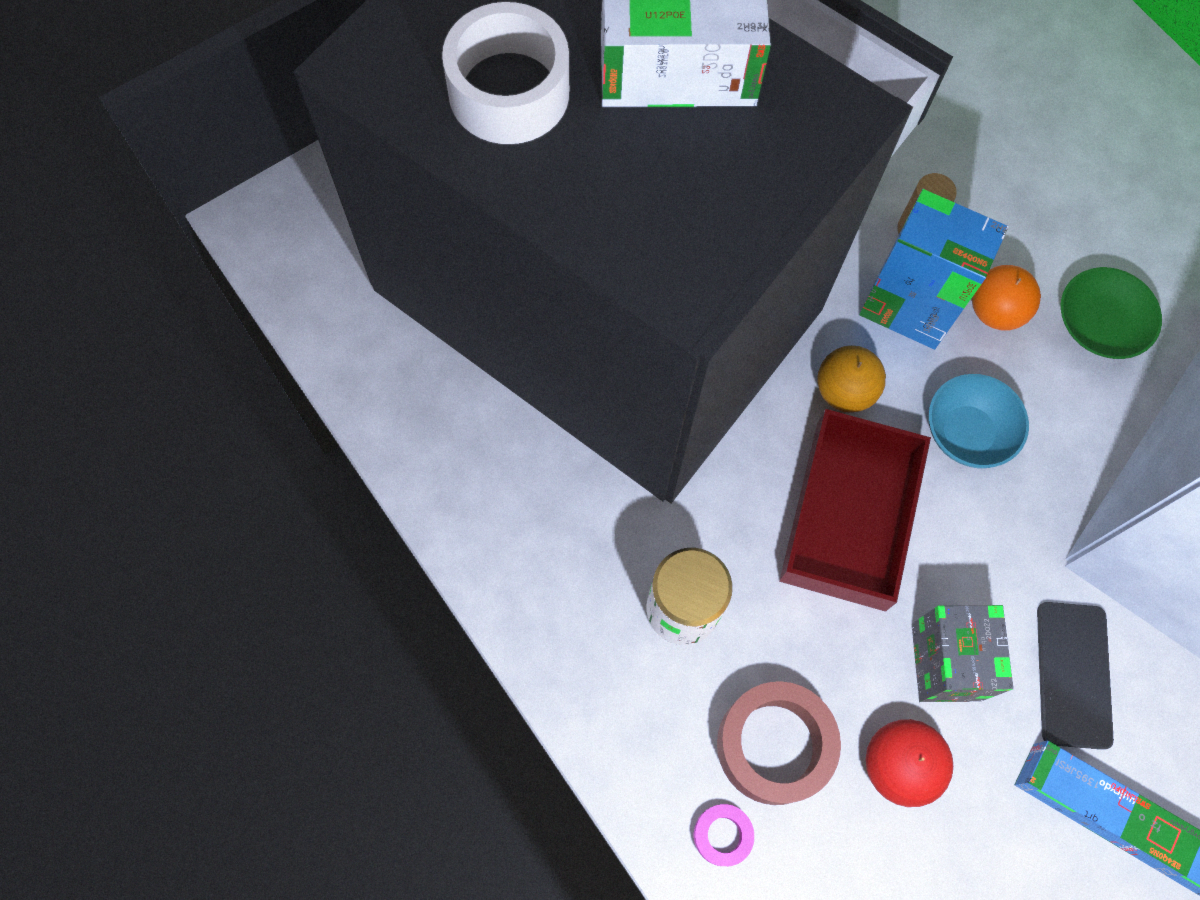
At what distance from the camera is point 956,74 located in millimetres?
1401

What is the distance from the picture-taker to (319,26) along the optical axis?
1207mm

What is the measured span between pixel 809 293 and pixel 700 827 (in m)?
0.513

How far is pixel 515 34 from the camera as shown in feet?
3.059

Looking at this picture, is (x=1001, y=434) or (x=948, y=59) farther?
(x=1001, y=434)

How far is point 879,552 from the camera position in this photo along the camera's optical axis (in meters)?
1.204

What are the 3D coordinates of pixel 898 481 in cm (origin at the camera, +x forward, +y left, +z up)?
(122.9, -31.3, -3.3)

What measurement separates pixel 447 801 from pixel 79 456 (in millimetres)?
895

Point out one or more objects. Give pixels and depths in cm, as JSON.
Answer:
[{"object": "can", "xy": [688, 595], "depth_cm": 107.7}, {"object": "box", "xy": [683, 52], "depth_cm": 87.7}]

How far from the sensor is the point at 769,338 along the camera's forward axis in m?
1.072

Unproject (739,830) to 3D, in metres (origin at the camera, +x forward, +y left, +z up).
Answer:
(1.110, -0.132, -0.360)

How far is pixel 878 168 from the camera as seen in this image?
99.1 centimetres

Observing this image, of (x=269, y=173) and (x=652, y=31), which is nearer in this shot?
(x=652, y=31)

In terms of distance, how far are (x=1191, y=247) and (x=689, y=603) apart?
74.0 centimetres

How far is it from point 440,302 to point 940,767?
649mm

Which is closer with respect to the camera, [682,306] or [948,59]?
[682,306]

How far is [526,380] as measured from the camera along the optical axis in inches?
46.91

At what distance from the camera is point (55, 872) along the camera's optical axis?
1.857 meters
